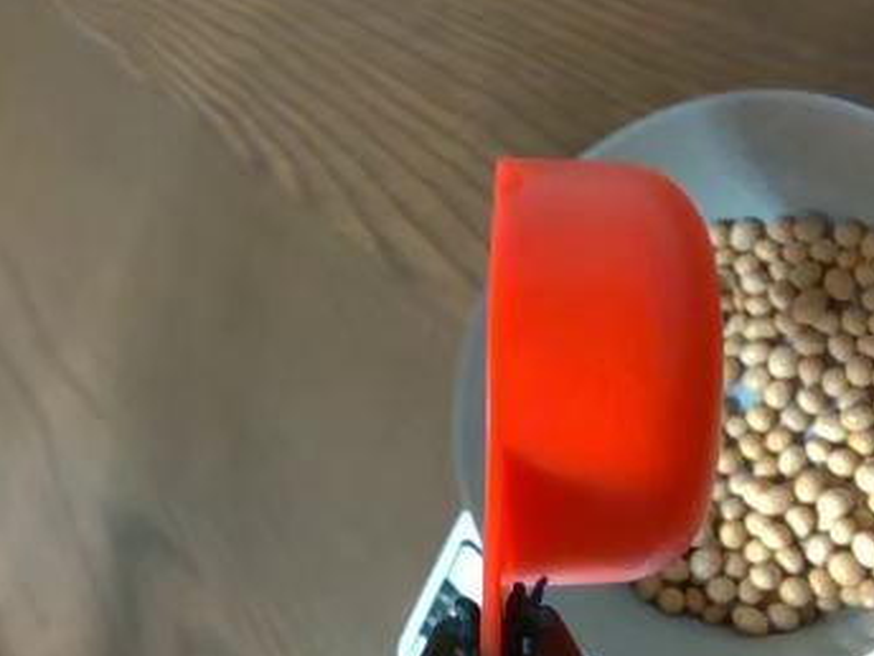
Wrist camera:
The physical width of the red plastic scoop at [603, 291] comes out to 0.028 metres.
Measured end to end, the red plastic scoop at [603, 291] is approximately 0.054 metres.
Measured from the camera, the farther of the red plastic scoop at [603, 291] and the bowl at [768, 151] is the bowl.
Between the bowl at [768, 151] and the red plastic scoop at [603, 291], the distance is 0.097 metres.
